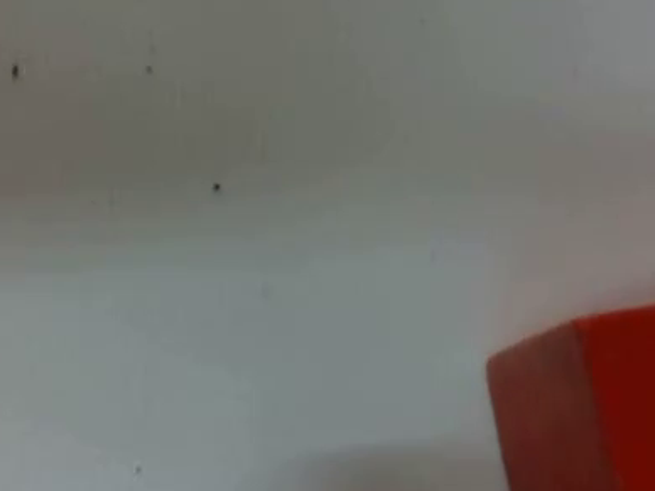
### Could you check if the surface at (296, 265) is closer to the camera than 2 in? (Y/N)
N

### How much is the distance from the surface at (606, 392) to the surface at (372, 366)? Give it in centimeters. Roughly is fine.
About 5 cm, straight-line.

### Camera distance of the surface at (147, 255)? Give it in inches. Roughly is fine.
It's about 6 in away.

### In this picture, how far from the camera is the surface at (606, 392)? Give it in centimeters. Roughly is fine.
The camera is 11 cm from the surface at (606, 392).

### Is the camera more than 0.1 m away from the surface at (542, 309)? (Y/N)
Y

